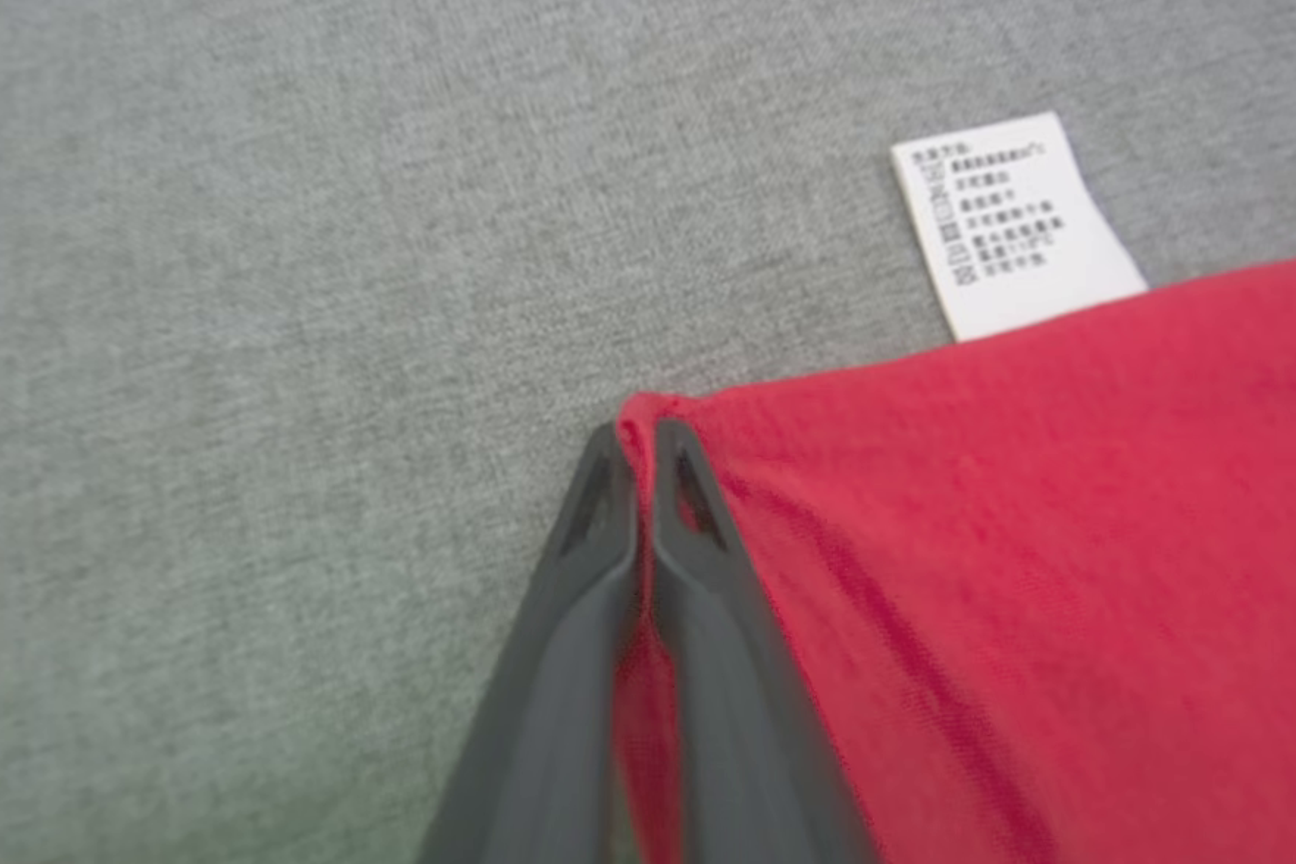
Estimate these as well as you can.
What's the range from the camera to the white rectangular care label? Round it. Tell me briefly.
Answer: Approximately 10 centimeters.
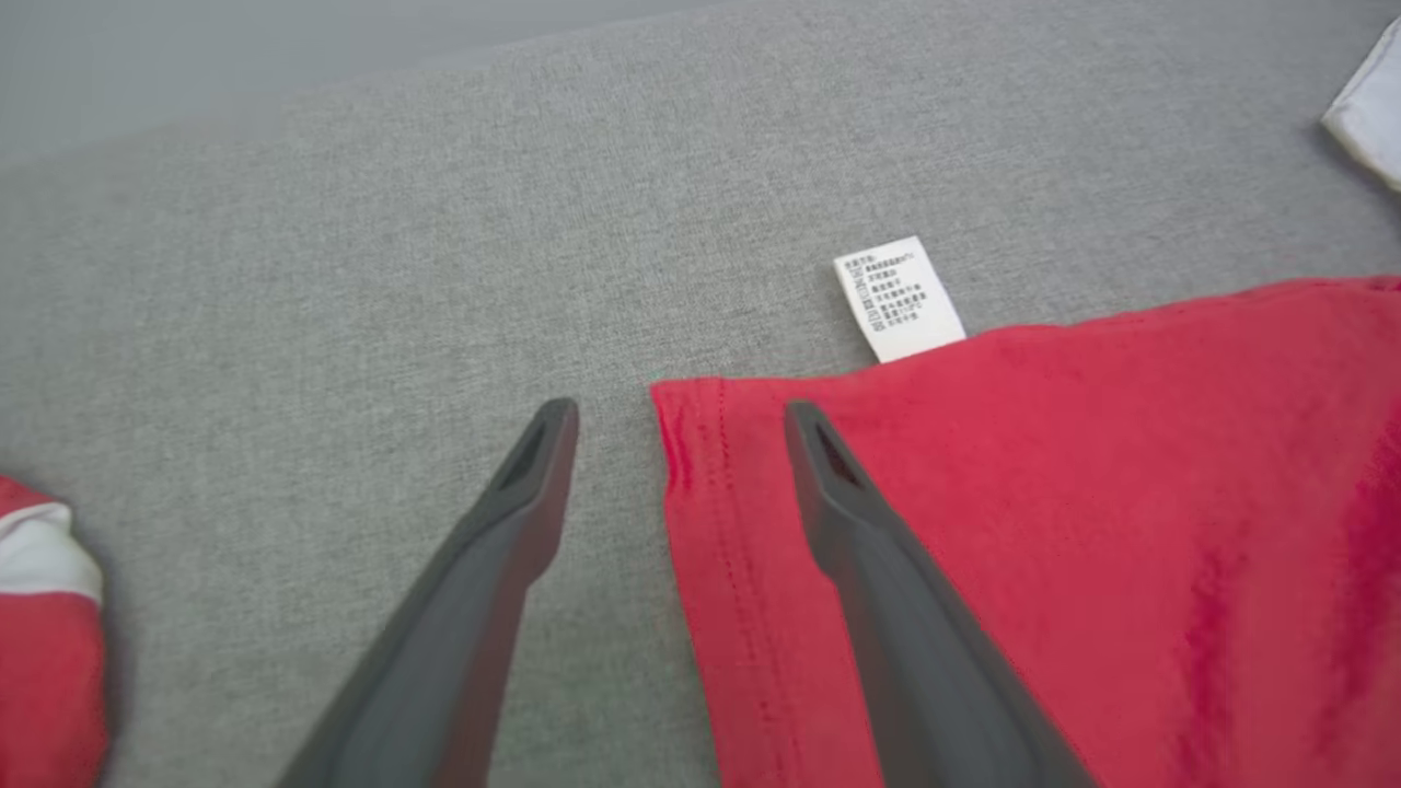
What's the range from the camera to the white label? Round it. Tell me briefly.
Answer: Approximately 15 centimeters.
